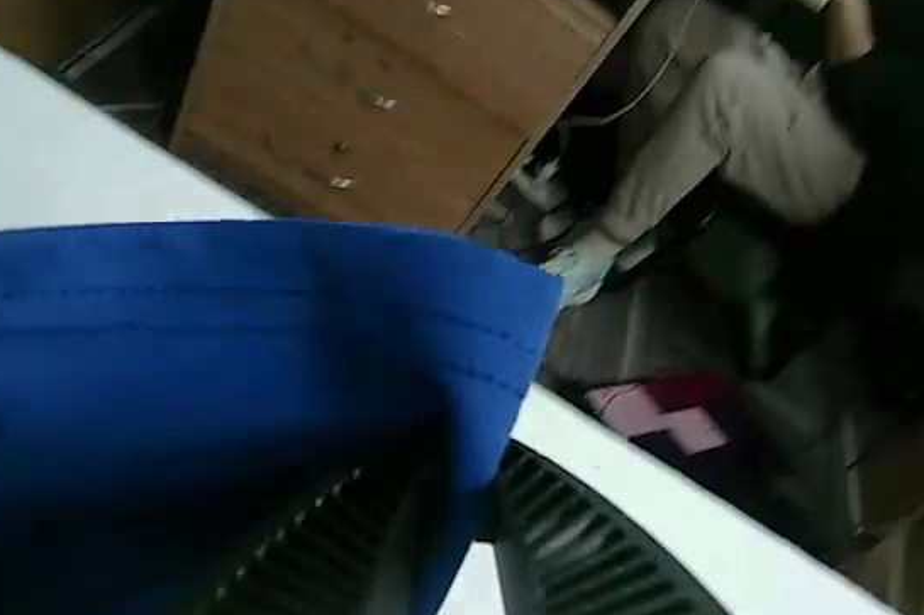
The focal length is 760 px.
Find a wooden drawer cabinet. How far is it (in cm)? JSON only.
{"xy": [389, 61], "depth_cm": 129.6}
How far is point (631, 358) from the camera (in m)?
1.848
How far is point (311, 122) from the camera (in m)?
1.401
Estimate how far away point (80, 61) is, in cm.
150.3
